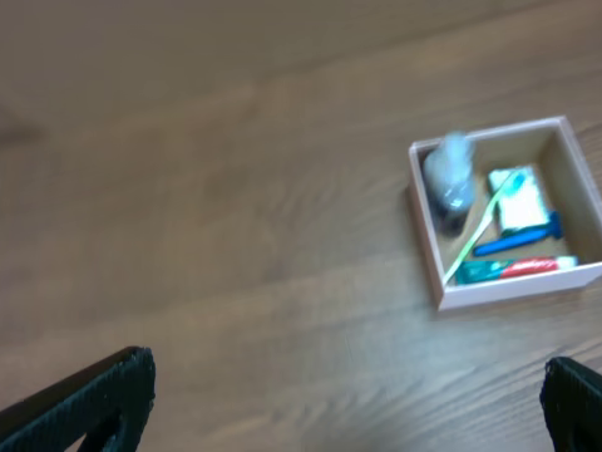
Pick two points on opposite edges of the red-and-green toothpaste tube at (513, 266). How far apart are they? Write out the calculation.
Real size ≈ 14.7 cm
Opposite edges: (455, 274), (576, 259)
Size in pixels = sqrt((576 - 455)^2 + (274 - 259)^2) = 122 px
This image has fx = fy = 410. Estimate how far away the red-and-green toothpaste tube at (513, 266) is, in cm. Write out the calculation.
Depth = focal length * real size / size in pixels = 410 * 14.7 / 122 = 49.4 cm
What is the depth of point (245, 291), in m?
0.56
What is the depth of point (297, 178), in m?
0.62
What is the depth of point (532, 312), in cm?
50.4
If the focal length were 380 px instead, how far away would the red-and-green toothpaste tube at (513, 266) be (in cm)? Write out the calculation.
Depth = focal length * real size / size in pixels = 380 * 14.7 / 122 = 45.8 cm
